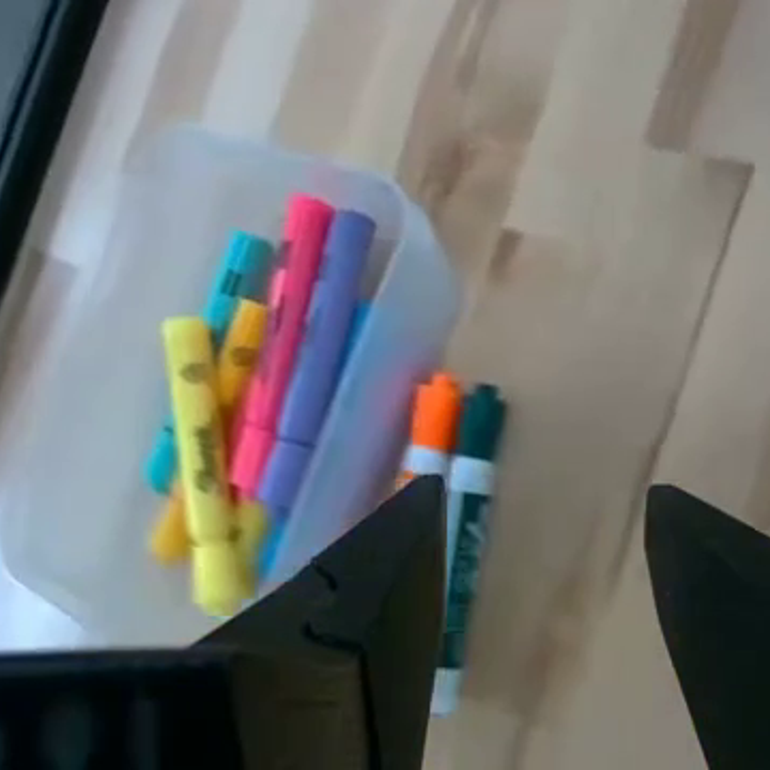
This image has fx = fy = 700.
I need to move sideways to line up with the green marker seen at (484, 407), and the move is 12 millimeters left.
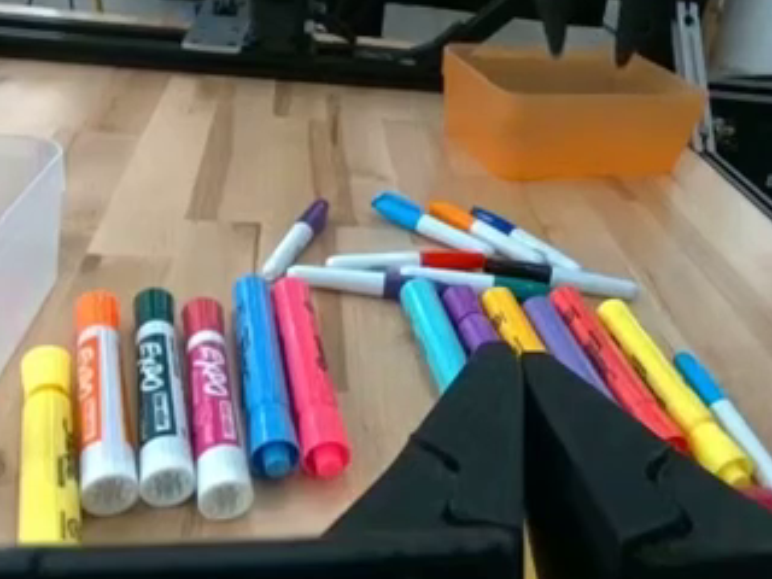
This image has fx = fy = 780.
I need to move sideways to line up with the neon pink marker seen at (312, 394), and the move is 68 millimeters left.
